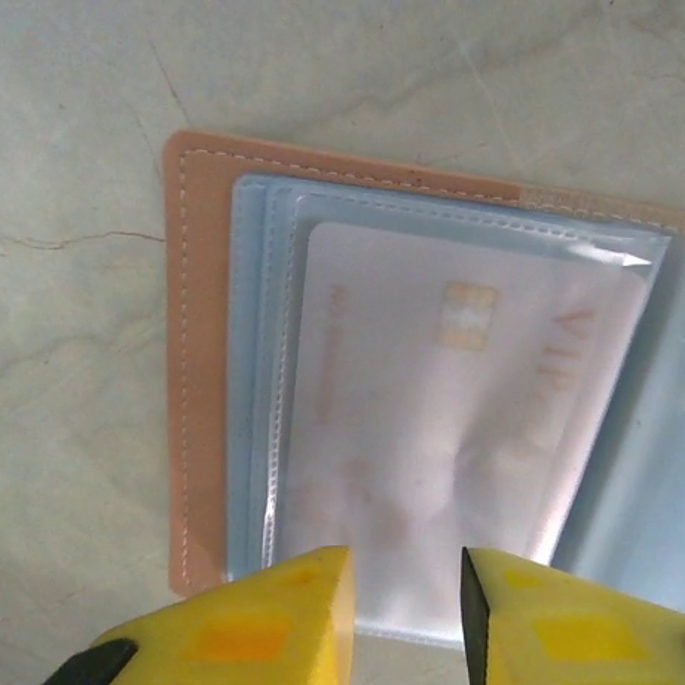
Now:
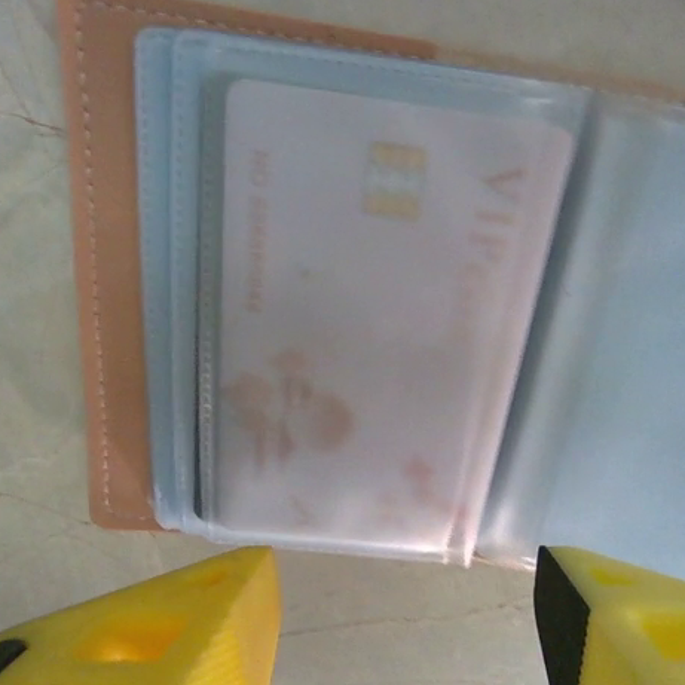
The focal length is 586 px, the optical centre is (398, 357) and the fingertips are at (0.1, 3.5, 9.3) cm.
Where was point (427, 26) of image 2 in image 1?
[513, 164]
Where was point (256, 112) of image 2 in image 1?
[339, 252]
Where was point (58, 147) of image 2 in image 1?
[158, 272]
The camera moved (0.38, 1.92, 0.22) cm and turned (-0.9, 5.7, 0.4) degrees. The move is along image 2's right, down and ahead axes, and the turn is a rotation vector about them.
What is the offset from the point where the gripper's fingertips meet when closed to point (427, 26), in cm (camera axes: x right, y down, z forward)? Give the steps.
Same point in image 1: (513, 164)
Lens distortion: small
With the camera's turn undone = (513, 164) rotated by (0.9, -5.7, -0.4) degrees = (453, 156)
Shift in y = 156 − 26 = 130 px
Pixels from centre = 156 − 357 = -201 px
Depth = (focal length × move down − pixels from centre × move ahead) / shift = (586 × 1.92 − (-201) × 0.22) / 130 = (1125.12 − (-44.22)) / 130 = 1169.34 / 130 = 9.0 cm
Right of the camera = (x − centre x) × depth / focal length = (427 − 398) × 9.0 / 586 = 0.4 cm
Down from the camera = (y − centre y) × depth / focal length = (26 − 357) × 9.0 / 586 = -5.1 cm
From the fingertips = (right, down, depth) − fingertips = (0.4, -5.1, 9.0) − (0.1, 3.5, 9.3) = (0.3, -8.6, -0.3) cm
Is that point where the fingertips would close? no
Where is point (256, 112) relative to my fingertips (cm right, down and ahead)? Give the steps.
Same point in image 1: (339, 252)
Lens distortion: small
With the camera's turn undone = (339, 252) rotated by (0.9, -5.7, -0.4) degrees = (278, 241)
Shift in y = 241 − 112 = 129 px
Pixels from centre = 241 − 357 = -116 px
Depth = (focal length × move down − pixels from centre × move ahead) / shift = (586 × 1.92 − (-116) × 0.22) / 129 = (1125.12 − (-25.52)) / 129 = 1150.64 / 129 = 8.9 cm
Right of the camera = (x − centre x) × depth / focal length = (256 − 398) × 8.9 / 586 = -2.2 cm
Down from the camera = (y − centre y) × depth / focal length = (112 − 357) × 8.9 / 586 = -3.7 cm
From the fingertips = (right, down, depth) − fingertips = (-2.2, -3.7, 8.9) − (0.1, 3.5, 9.3) = (-2.3, -7.2, -0.4) cm
Is that point where the fingertips would close? no
